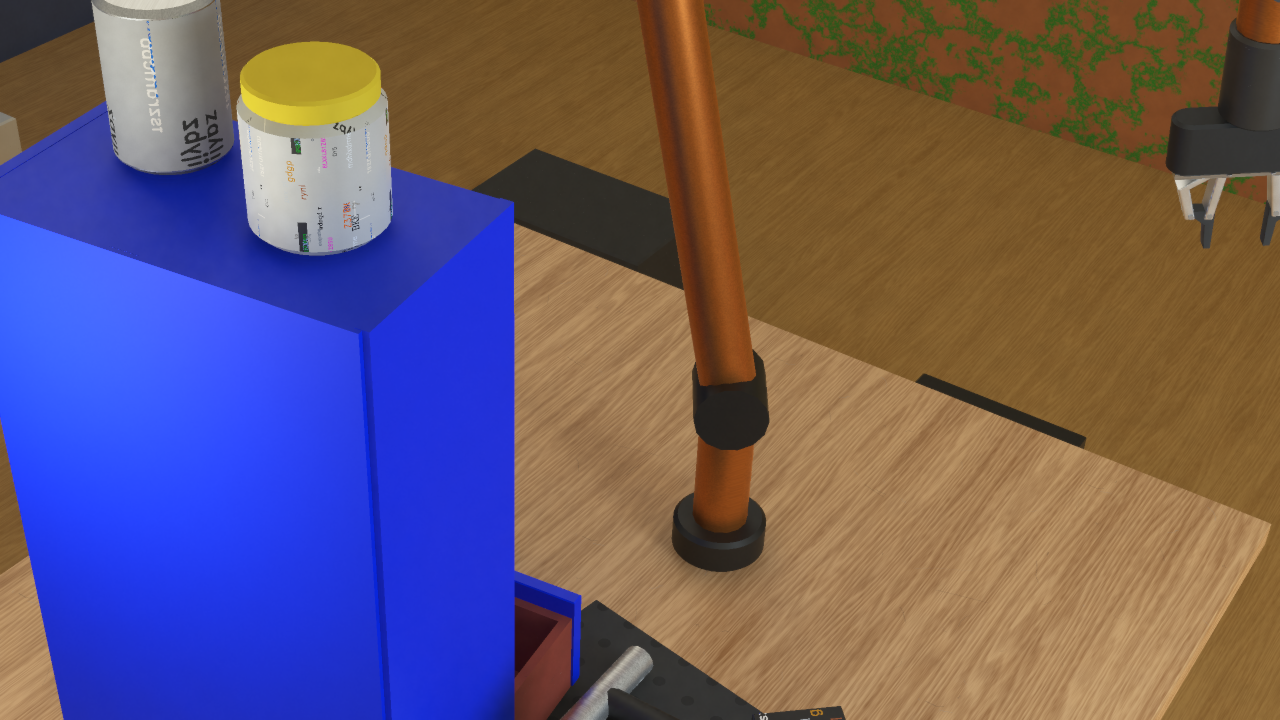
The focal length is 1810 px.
> Which is at less depth: the jar at (315, 148) or pixel (544, 594)? Answer in a sentence.
That's the jar at (315, 148).
> Compute the depth difference, pixel (241, 27) minus pixel (952, 628). Tell me briefly.
Something like 10.0 feet.
> Pixel (423, 419) is how far from the camera? Tell me briefly.
Somewhere near 3.5 feet.
> Please determine whether pixel (779, 414) is closer to the camera than pixel (1040, 317). Answer yes or no.
yes
> What depth does the camera see pixel (389, 233) at? Tell me briefly.
Estimated at 3.5 feet.
> how far is it pixel (389, 233) to pixel (952, 628)
Tell me briefly.
Around 2.5 feet.
